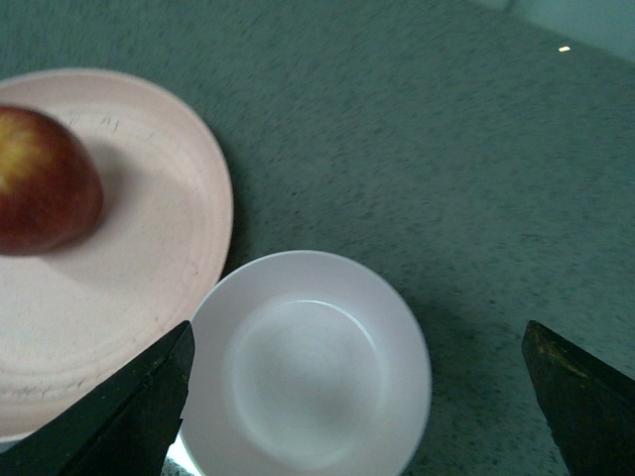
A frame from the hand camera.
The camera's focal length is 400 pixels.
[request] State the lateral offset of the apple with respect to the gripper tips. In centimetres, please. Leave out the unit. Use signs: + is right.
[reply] -14.1
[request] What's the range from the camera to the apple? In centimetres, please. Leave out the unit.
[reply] 19.6
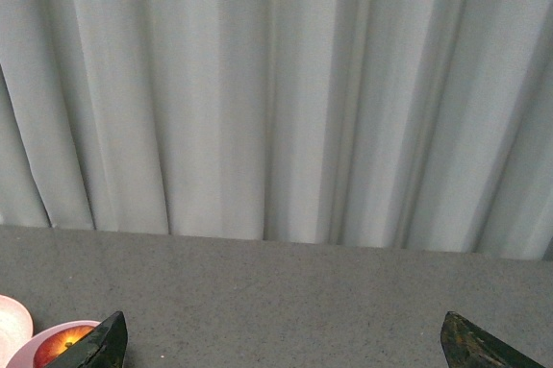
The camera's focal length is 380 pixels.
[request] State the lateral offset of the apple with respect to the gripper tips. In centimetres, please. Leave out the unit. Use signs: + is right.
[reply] -20.5
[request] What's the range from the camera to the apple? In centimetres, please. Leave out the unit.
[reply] 41.3
